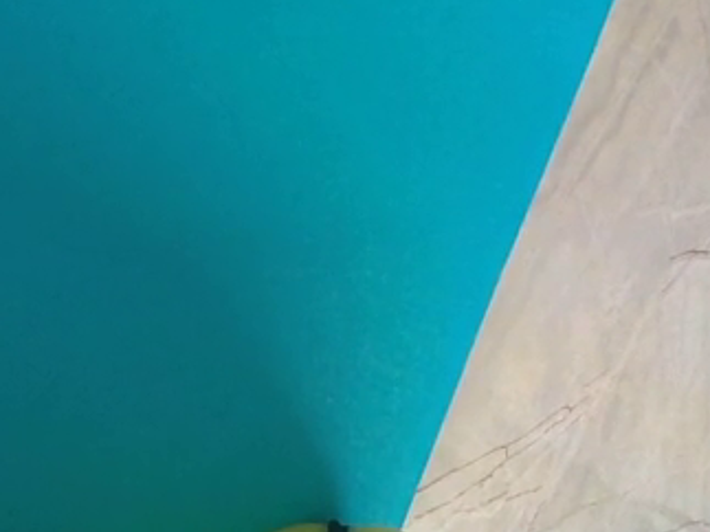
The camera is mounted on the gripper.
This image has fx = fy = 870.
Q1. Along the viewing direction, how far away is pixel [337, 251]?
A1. It's roughly 7.8 cm from the lens.

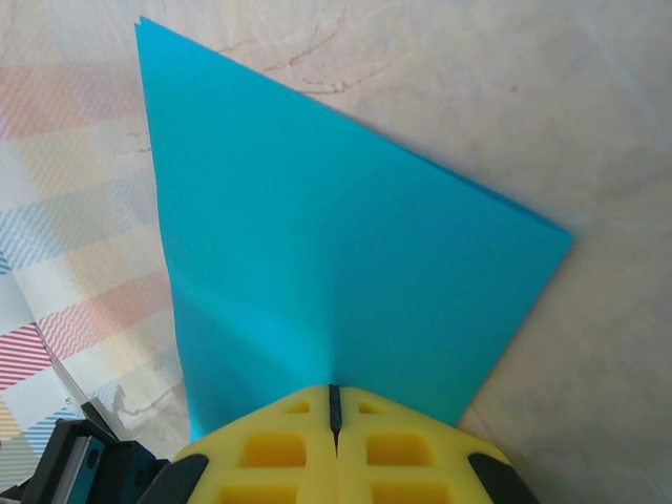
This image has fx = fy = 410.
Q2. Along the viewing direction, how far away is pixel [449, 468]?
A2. It's roughly 5.9 cm from the lens.

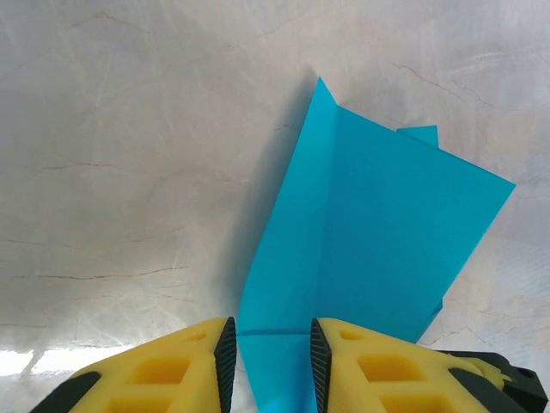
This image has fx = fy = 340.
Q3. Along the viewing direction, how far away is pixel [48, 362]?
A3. It's roughly 10.0 cm from the lens.

